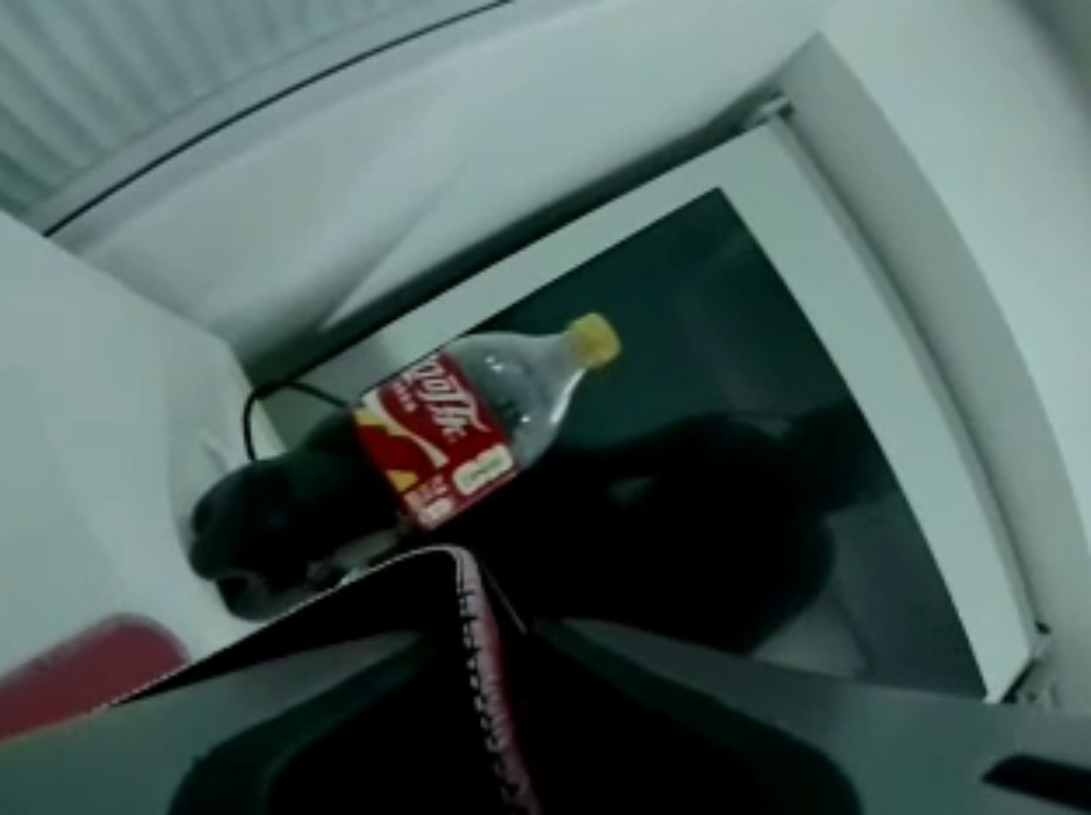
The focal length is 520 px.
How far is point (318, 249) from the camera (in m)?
0.511
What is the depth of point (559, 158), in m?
0.652
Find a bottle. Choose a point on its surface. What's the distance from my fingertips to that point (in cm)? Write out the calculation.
Where the fingertips would meet: pixel (536, 608), depth ≈ 11.0 cm
Bottle: pixel (447, 430), depth ≈ 24.0 cm
Ahead = object depth − fingertip depth = 24.0 − 11.0 = 13.0 cm
Right of the fingertips ≈ -3.2 cm
Down from the fingertips ≈ -2.5 cm
Distance = √(ahead² + right² + down²) = √(13.0² + (-3.2)² + (-2.5)²) = 13.6 cm
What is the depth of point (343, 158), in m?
0.394
